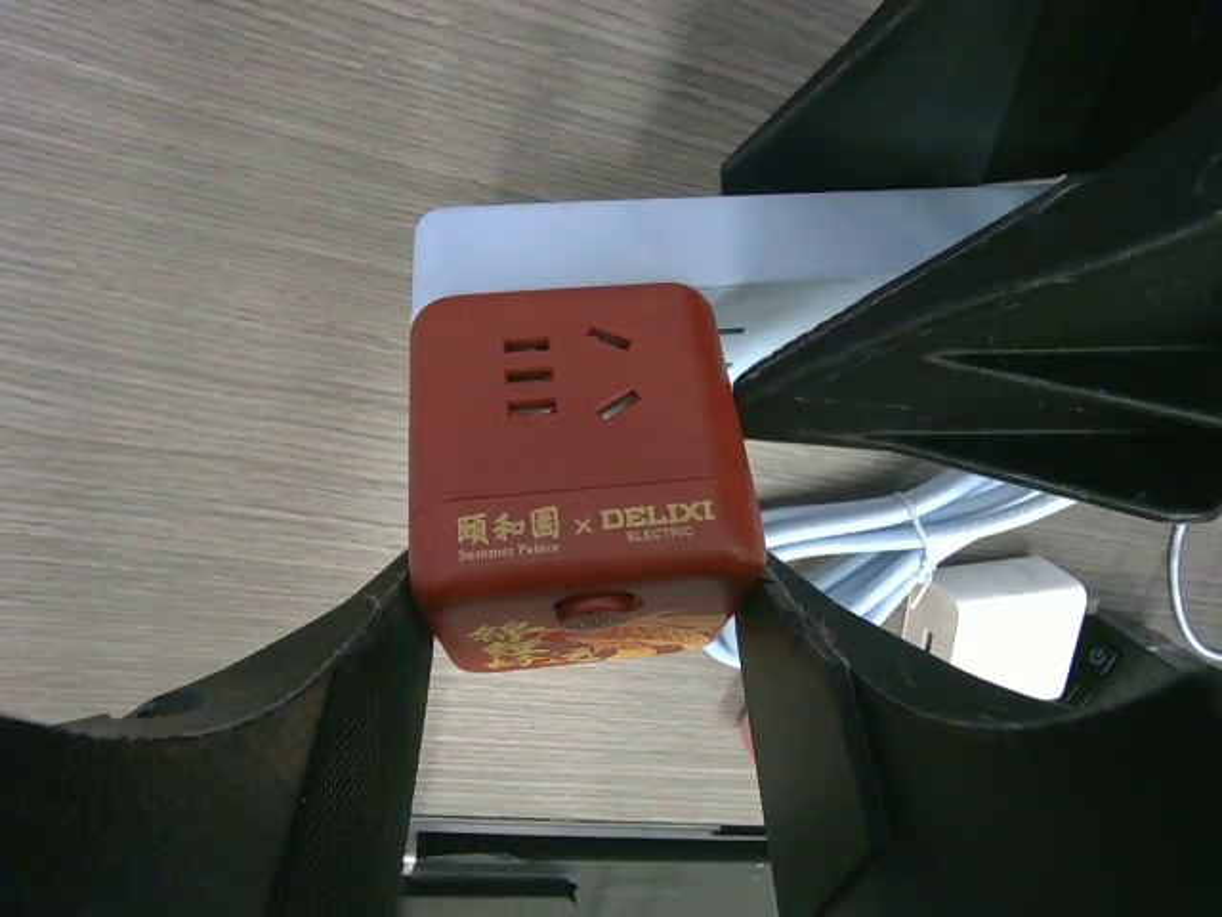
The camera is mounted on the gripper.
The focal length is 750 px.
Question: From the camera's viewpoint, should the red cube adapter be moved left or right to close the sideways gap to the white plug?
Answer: right

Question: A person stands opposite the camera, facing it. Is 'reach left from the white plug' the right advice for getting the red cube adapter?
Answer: no

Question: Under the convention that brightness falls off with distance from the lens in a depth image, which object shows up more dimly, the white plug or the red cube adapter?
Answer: the white plug

